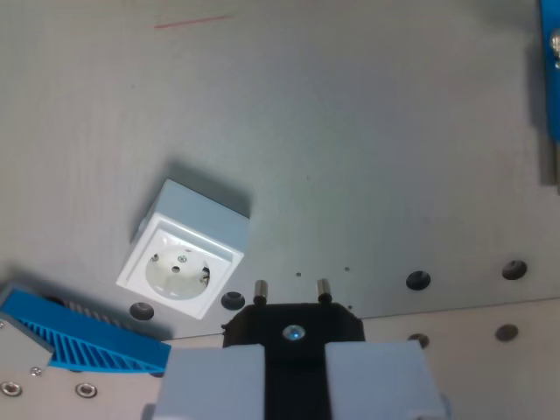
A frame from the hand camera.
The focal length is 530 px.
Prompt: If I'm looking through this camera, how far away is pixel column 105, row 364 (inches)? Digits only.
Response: 15.4

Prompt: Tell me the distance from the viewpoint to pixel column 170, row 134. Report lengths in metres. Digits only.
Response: 0.338

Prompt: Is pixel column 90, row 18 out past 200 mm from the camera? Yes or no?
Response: yes

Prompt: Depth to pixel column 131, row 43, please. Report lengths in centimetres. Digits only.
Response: 31.3

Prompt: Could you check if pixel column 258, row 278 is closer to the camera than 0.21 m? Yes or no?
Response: no

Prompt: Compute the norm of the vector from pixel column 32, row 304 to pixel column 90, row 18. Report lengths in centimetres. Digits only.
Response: 19.7

